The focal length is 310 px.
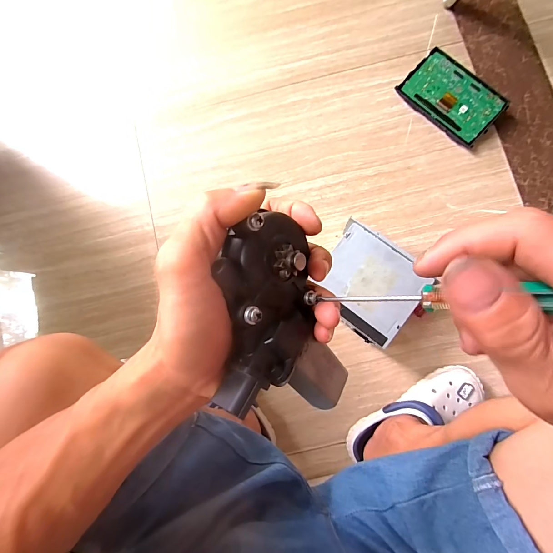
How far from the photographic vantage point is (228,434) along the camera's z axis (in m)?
0.355

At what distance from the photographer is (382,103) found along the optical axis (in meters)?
0.692

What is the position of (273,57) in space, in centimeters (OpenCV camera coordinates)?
(-0.6, -51.4, 72.9)

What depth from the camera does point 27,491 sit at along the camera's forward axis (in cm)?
18.4

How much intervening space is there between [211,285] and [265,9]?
86.2 centimetres

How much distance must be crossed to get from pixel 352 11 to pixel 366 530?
3.245 feet

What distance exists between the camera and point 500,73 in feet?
2.191

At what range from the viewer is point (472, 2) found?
27.23 inches

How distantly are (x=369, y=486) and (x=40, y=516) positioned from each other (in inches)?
14.85

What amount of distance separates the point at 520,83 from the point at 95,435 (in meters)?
0.928

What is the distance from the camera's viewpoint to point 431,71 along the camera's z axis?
65.4 cm

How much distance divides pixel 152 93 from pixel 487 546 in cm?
96.6

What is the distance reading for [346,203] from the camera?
0.681 meters

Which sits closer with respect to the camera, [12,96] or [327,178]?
[327,178]

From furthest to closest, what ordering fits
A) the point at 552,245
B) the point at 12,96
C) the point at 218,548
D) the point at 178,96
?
the point at 12,96
the point at 178,96
the point at 218,548
the point at 552,245

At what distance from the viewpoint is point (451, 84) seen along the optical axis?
646mm

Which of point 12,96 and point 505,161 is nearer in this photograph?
point 505,161

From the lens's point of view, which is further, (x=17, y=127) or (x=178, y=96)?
(x=17, y=127)

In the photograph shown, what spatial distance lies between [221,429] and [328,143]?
60.7 centimetres

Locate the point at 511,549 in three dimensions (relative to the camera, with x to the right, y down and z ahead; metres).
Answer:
(0.208, 0.241, 0.275)

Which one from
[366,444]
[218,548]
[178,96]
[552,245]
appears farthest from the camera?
[178,96]

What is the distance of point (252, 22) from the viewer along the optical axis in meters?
0.738

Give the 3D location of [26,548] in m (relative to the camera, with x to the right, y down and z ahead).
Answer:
(-0.148, 0.162, 0.185)
